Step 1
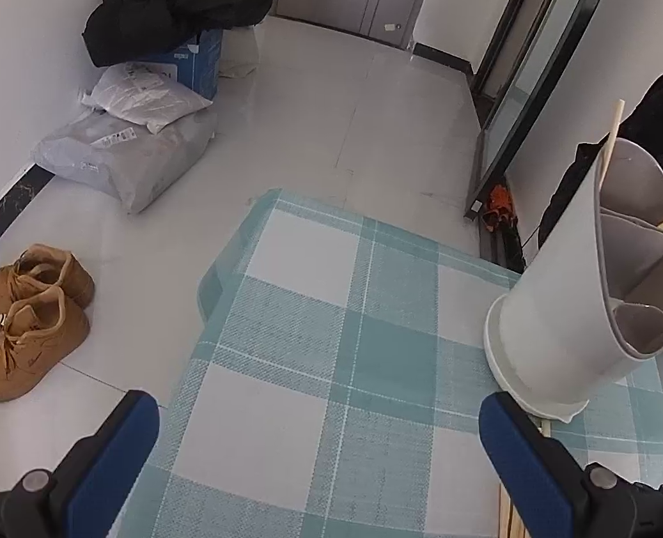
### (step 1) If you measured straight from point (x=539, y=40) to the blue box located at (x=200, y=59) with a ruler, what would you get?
1054 millimetres

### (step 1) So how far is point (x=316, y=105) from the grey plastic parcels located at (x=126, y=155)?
752 millimetres

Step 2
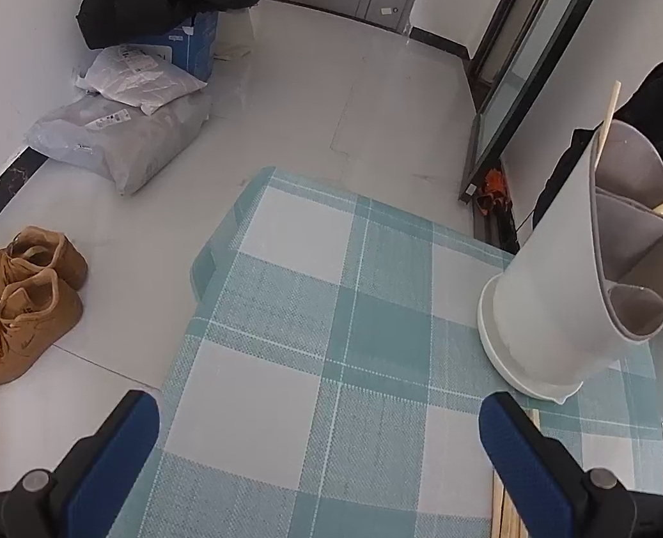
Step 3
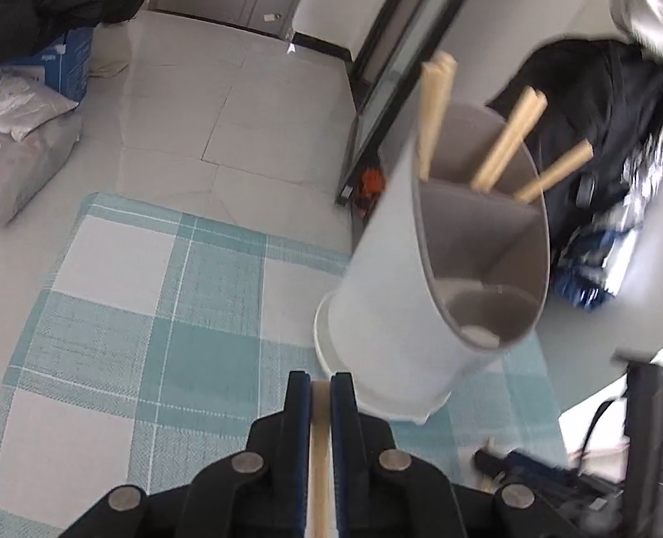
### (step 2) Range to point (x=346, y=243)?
299 millimetres

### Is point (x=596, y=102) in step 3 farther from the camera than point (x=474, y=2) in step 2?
no

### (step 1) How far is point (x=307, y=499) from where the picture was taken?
185 millimetres

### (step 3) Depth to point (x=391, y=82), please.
1134 millimetres

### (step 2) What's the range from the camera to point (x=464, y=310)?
292 millimetres

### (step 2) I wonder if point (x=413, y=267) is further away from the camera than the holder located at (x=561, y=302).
yes

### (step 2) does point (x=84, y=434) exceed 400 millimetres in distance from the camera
yes

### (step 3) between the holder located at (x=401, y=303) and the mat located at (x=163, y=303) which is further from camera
the mat

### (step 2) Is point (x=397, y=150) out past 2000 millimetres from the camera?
no

